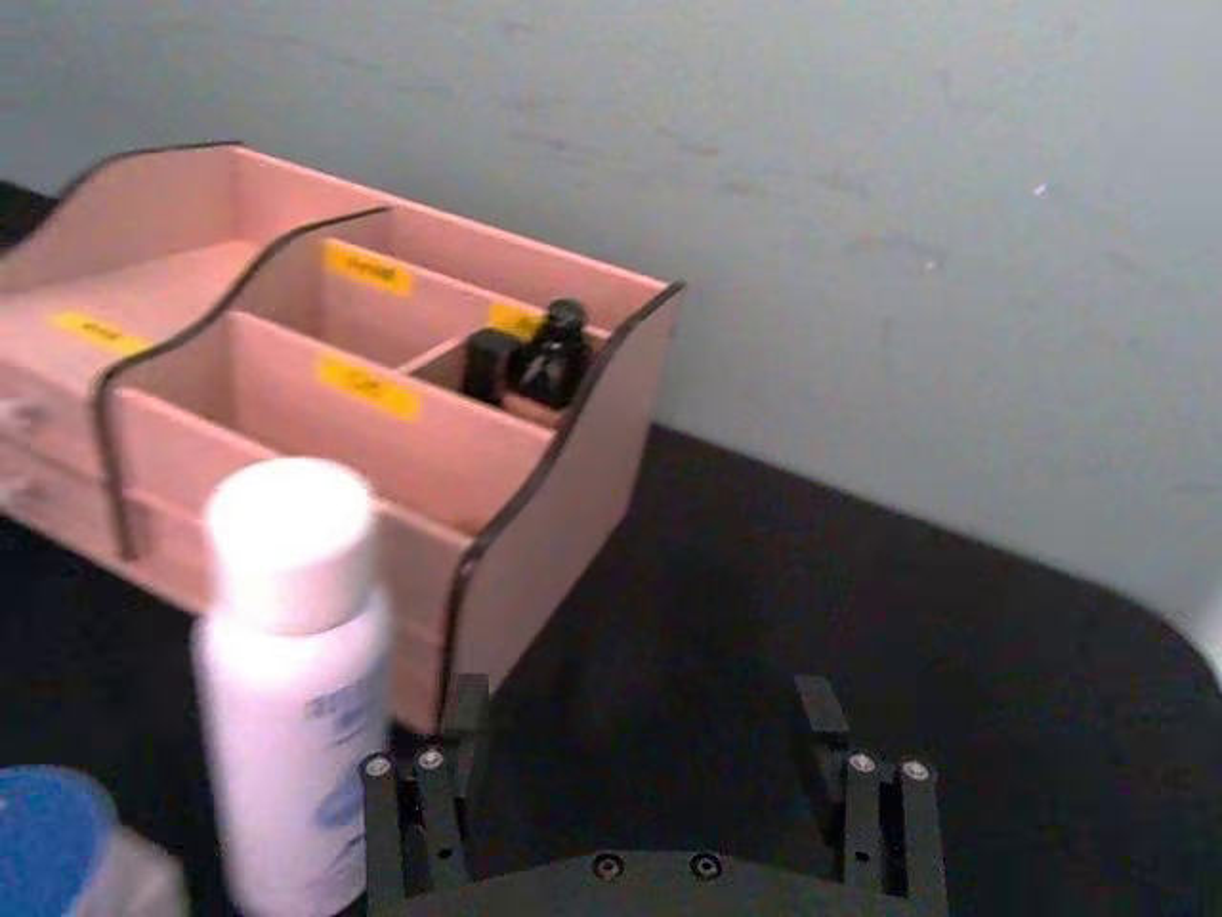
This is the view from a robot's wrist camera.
Tell me the width of the small dark bottle at pixel (548, 367) in the real world.
Answer: About 2.4 cm
From end to end, how long is the small dark bottle at pixel (548, 367)?
Answer: About 4.1 cm
Depth reading at the small dark bottle at pixel (548, 367)?
Answer: About 29.6 cm
